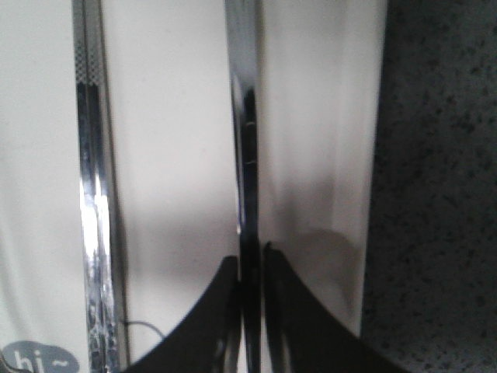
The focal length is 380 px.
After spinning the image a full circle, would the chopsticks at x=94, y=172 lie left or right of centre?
Left

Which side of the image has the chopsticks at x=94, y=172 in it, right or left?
Left

